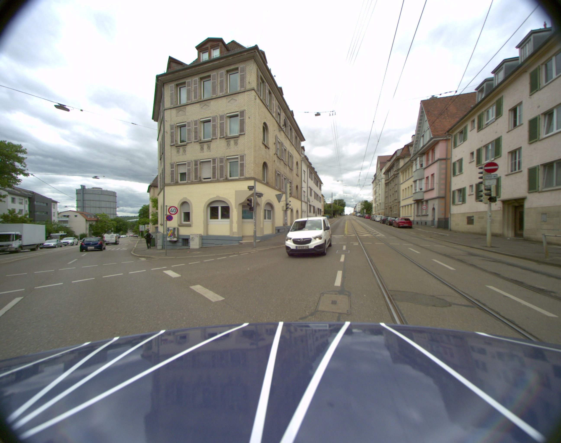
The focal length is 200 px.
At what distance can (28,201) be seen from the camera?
53.3m

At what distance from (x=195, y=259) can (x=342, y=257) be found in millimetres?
7957

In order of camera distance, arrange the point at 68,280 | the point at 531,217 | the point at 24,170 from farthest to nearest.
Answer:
the point at 24,170 → the point at 531,217 → the point at 68,280

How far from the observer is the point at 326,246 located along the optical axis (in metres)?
9.09

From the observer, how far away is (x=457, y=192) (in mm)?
19831

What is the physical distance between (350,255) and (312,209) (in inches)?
1016

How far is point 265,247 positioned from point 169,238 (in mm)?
7981

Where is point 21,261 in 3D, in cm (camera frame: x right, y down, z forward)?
(-1791, 262, 1357)

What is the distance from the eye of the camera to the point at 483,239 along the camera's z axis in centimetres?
1453

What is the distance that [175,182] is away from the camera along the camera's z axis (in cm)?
1562

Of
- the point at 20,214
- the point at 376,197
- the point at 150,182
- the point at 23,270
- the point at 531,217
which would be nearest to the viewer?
the point at 23,270

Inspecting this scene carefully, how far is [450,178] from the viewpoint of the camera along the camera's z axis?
76.6 feet

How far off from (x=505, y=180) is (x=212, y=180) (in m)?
20.6

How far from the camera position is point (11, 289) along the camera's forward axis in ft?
20.2

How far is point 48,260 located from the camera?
1358 centimetres

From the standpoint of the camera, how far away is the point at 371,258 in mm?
8793

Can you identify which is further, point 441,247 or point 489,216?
point 489,216

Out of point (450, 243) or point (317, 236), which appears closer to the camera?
point (317, 236)

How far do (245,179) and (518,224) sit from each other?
1858cm

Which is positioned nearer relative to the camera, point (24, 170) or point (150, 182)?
point (24, 170)

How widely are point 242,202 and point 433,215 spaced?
25155 millimetres

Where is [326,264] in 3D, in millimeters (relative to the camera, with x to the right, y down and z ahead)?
(1830, 1644, 8061)

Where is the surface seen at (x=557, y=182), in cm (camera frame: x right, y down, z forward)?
(1466, -219, 1046)
